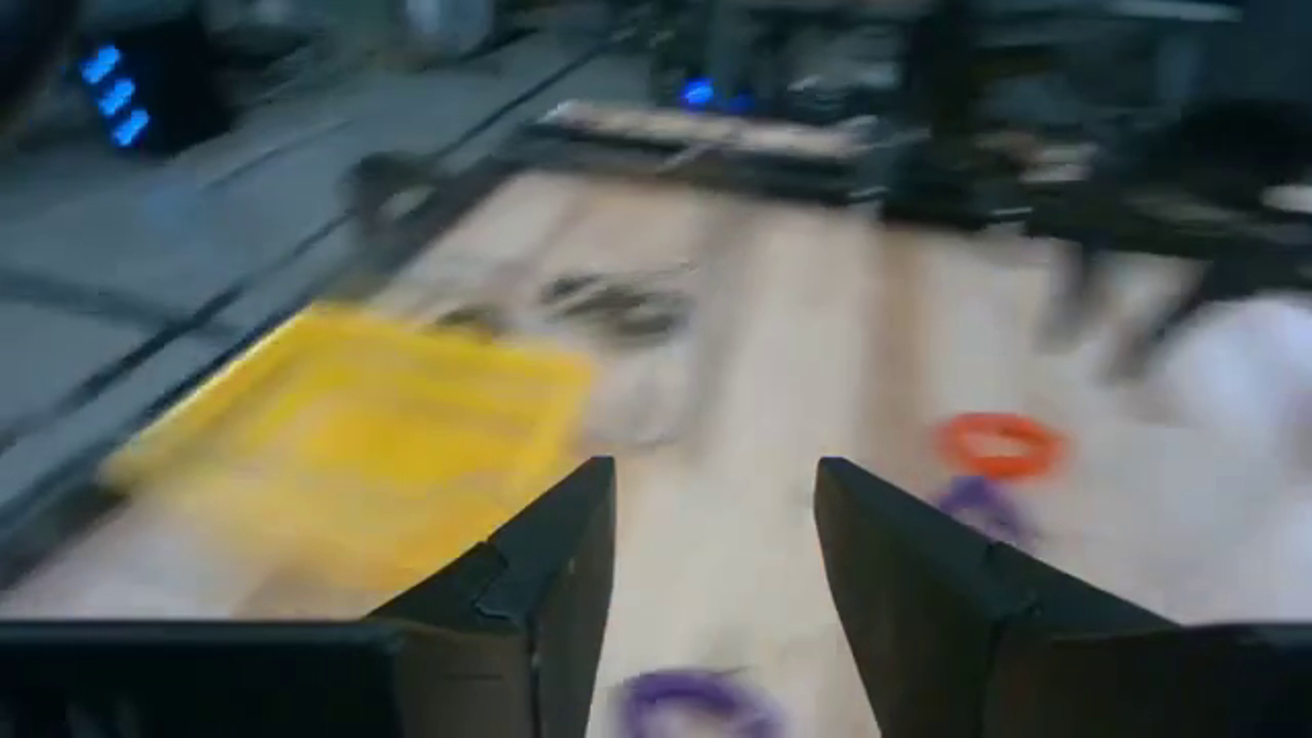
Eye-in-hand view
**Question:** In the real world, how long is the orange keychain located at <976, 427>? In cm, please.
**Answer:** 6.4 cm

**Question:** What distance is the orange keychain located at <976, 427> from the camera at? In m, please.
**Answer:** 0.350 m

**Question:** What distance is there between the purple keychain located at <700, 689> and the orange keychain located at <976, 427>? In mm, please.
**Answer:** 207 mm

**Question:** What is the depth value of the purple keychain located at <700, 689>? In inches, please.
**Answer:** 9.4 in

